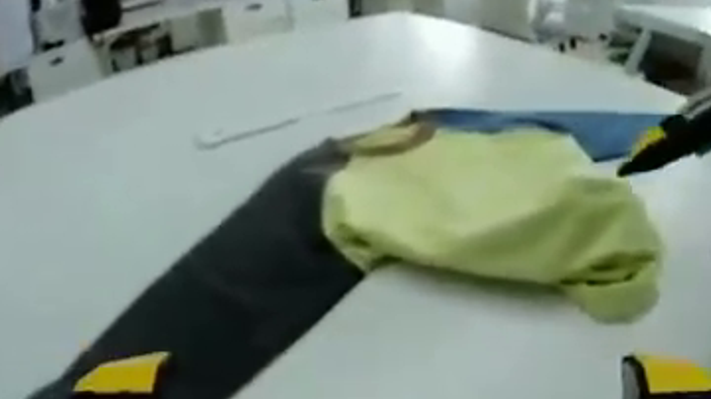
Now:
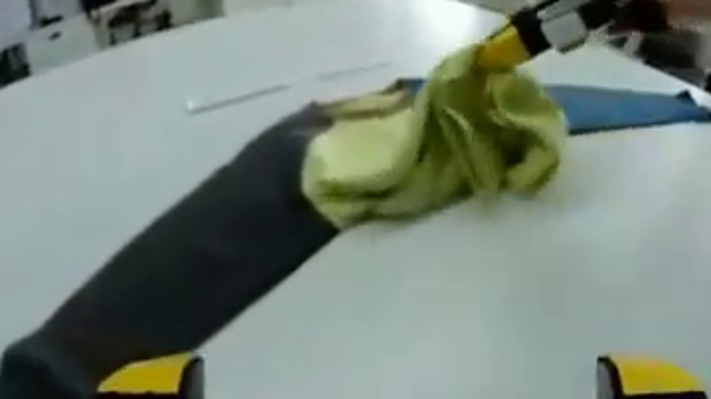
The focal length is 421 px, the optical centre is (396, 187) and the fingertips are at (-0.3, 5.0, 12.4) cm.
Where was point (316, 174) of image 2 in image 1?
[337, 215]
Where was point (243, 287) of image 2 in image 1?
[270, 334]
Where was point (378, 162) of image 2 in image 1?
[398, 201]
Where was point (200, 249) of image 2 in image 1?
[223, 293]
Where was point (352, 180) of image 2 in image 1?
[373, 220]
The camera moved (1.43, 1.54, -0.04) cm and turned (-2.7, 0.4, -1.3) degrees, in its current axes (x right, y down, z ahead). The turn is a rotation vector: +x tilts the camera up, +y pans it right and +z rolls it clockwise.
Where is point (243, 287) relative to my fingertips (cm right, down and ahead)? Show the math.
Same point in image 1: (270, 334)
Lens distortion: significant, but it mostly cancels in the depth
Without the rotation = (270, 334) rotated by (2.7, -0.4, 1.3) degrees = (266, 310)
Parallax in x = 266 - 243 = 23 px
Pixels from centre = 266 - 396 = -130 px
Depth = (focal length * move right - pixels from centre * move ahead) / parallax = (421 * 1.43 - (-130) * (-0.04)) / 23 = (602.03 - 5.2) / 23 = 596.83 / 23 = 25.9 cm
Right of the camera ≈ -10.1 cm
Down from the camera ≈ 6.6 cm
From the fingertips = (right, down, depth) - fingertips = (-10.1, 6.6, 25.9) - (-0.3, 5.0, 12.4) = (-9.8, 1.6, 13.5) cm
Between the fingers? no
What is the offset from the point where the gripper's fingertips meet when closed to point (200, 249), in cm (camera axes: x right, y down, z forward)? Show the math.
Same point in image 1: (223, 293)
Lens distortion: too large to triangulate
Estimated depth ≈ 27.5 cm
Right of the camera ≈ -14.0 cm
Down from the camera ≈ 4.5 cm
From the fingertips = (right, down, depth) - fingertips = (-14.0, 4.5, 27.5) - (-0.3, 5.0, 12.4) = (-13.7, -0.5, 15.1) cm
Between the fingers? no
